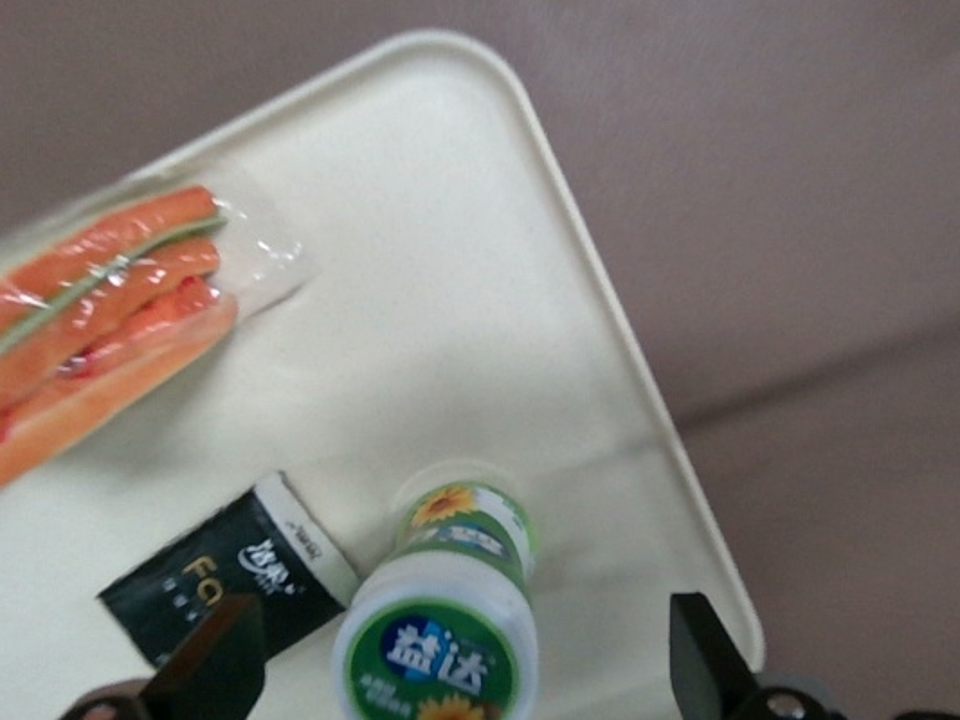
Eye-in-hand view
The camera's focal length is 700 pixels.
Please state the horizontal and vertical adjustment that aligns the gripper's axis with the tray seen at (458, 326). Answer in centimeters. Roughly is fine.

1 cm left, then 5 cm up.

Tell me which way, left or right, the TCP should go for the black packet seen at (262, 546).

Left.

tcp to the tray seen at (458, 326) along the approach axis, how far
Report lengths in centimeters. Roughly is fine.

10 cm.

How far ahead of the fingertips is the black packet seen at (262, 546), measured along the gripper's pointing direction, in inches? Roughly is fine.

3 in.

